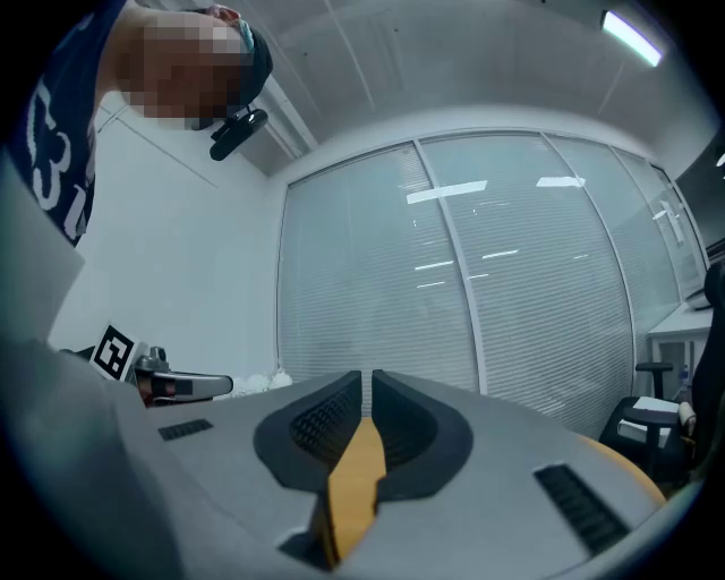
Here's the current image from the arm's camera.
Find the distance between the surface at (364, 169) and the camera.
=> 107.4 centimeters
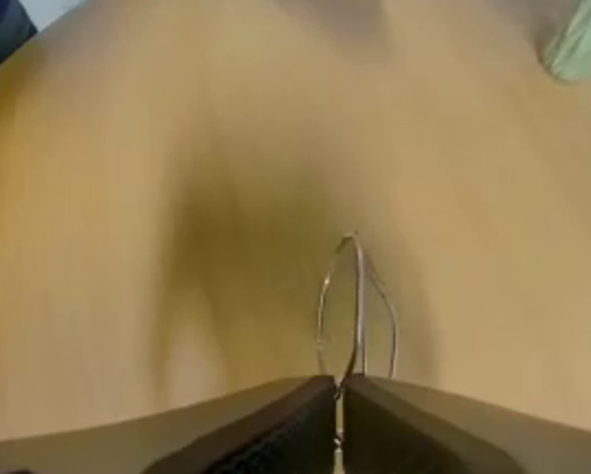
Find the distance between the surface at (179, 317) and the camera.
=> 14.3 centimeters
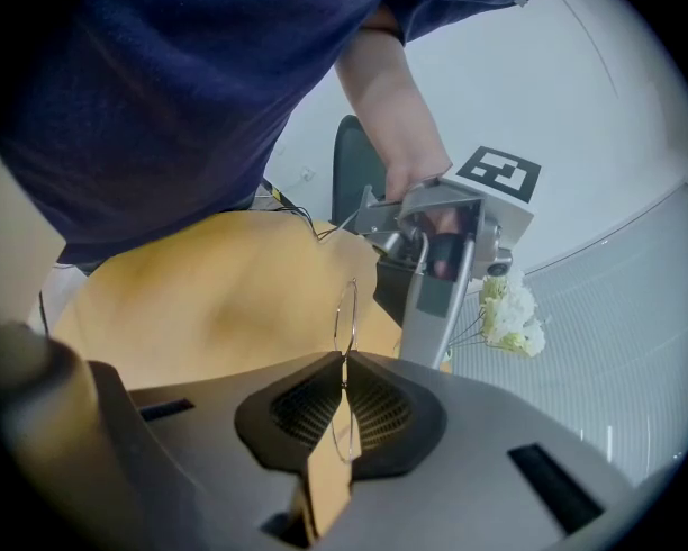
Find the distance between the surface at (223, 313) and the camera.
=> 20.5 centimeters
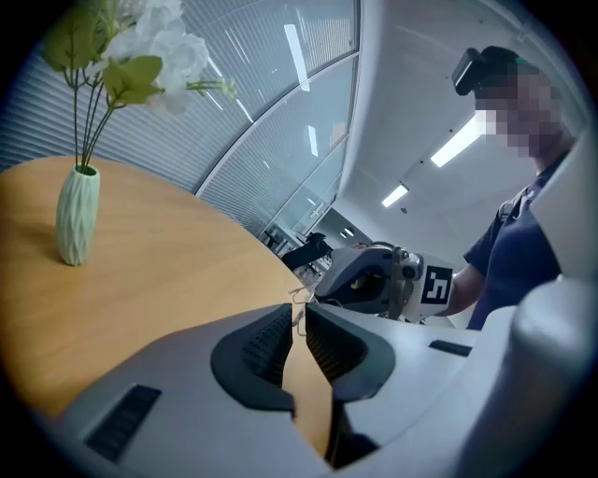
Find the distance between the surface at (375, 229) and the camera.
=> 446.4 centimeters
